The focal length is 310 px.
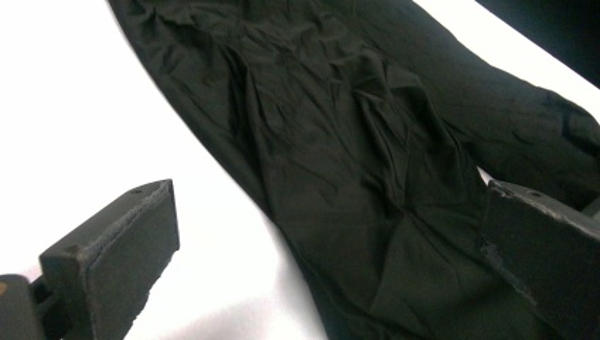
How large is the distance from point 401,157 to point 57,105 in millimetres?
207

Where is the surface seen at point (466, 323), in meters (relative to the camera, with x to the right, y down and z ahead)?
(0.089, 0.082, 0.163)

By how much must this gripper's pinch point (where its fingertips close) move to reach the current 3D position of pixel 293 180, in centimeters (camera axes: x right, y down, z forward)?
(-1.3, -0.1, 6.6)

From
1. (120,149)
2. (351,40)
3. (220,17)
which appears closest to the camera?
(120,149)

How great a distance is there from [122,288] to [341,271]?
0.112 meters

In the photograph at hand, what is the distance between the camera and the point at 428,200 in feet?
0.671

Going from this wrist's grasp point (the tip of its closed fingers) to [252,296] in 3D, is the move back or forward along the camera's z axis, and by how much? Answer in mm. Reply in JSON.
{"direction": "forward", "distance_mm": 24}

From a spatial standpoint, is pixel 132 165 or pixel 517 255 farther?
pixel 132 165

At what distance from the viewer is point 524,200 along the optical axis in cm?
7.5

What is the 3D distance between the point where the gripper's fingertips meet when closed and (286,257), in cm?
5.6

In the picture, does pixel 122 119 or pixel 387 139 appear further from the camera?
pixel 387 139

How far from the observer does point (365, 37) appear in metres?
0.301

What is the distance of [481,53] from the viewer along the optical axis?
395 millimetres

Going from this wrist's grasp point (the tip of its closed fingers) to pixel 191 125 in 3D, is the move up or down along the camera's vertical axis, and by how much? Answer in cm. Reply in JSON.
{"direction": "up", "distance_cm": 3.3}

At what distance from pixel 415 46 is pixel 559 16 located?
1.263 ft

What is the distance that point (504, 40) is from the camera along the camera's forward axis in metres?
0.452

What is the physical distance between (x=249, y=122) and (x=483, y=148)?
0.671 ft

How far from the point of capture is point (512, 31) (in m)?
0.492

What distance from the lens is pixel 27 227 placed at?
0.404ft

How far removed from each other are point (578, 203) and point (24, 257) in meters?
0.377

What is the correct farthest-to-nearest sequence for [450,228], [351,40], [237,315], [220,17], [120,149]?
1. [351,40]
2. [220,17]
3. [450,228]
4. [120,149]
5. [237,315]

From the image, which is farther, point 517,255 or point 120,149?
point 120,149

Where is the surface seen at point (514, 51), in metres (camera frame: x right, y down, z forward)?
(0.309, -0.171, 0.440)

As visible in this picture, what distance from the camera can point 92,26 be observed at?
19.4 centimetres

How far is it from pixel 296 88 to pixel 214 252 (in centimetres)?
13.2

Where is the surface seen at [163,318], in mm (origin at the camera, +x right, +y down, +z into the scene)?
(-54, 59, 121)

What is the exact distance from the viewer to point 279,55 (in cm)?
23.6
